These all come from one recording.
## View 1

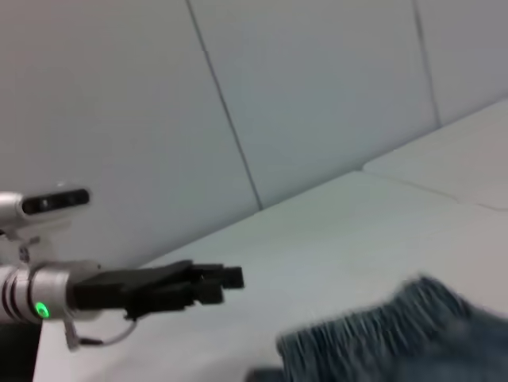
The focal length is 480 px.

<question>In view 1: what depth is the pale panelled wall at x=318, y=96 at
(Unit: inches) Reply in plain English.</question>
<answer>About 33.1 in from the camera.</answer>
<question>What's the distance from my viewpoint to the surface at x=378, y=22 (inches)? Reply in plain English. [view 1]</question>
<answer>Its depth is about 32.9 in.</answer>
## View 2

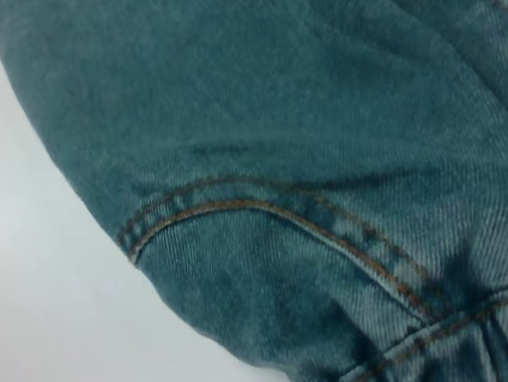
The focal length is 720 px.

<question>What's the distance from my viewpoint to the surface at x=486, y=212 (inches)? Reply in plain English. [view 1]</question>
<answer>23.4 in from the camera.</answer>
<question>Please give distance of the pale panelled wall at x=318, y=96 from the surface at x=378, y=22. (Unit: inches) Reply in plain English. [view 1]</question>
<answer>approx 6.3 in</answer>
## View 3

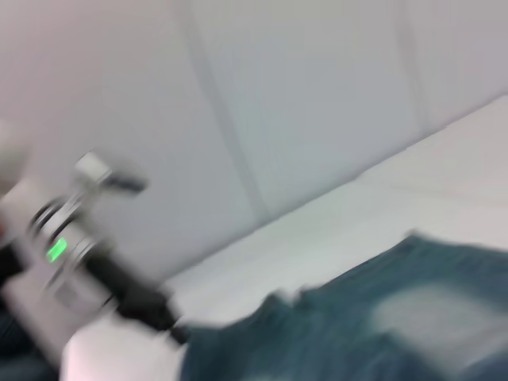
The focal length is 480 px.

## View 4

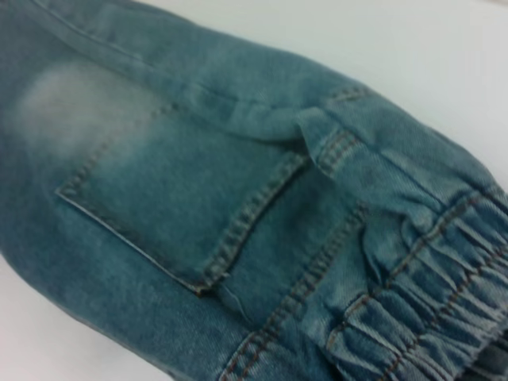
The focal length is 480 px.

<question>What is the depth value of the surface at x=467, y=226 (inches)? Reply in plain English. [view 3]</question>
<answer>I'd estimate 23.1 in.</answer>
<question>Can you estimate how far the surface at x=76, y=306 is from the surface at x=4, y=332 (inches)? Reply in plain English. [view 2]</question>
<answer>I'd say 1.1 in.</answer>
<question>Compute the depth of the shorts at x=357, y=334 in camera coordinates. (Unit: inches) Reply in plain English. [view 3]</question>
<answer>It's roughly 18.9 in from the lens.</answer>
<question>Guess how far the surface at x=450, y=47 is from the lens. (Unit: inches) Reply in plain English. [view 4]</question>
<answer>It's about 12.1 in away.</answer>
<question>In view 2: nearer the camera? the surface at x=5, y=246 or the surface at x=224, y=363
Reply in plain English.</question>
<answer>The surface at x=224, y=363 is in front.</answer>
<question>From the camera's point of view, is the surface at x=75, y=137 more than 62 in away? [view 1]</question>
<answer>nope</answer>
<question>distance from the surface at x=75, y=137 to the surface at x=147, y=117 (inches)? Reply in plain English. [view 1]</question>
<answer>4.4 in</answer>
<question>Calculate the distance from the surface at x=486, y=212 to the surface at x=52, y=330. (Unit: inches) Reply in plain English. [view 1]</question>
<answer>Somewhere around 24.4 in.</answer>
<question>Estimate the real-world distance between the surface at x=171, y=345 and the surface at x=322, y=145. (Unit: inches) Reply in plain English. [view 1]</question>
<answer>approx 18.2 in</answer>
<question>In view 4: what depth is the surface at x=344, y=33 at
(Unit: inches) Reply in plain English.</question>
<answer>That's 13.3 in.</answer>
